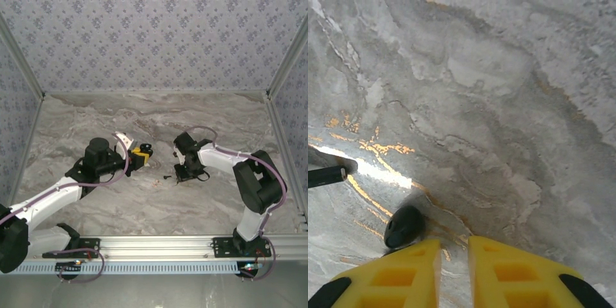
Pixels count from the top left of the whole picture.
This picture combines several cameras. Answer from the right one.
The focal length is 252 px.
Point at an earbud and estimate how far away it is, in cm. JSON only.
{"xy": [404, 226], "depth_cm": 8.7}
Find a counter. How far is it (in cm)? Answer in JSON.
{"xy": [514, 96], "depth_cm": 7.7}
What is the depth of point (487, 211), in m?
0.091
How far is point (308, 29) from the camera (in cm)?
8.0
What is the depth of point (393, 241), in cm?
8.6
